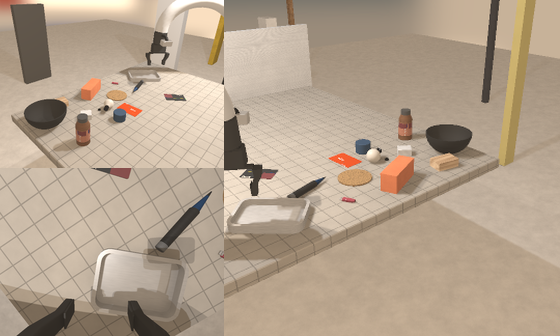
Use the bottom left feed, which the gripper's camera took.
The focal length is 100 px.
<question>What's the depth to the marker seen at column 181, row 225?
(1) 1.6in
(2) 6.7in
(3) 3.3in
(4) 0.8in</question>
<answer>(2)</answer>
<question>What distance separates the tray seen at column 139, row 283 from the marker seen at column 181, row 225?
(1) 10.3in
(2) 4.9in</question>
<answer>(2)</answer>
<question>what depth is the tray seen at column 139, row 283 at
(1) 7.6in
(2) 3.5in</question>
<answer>(1)</answer>
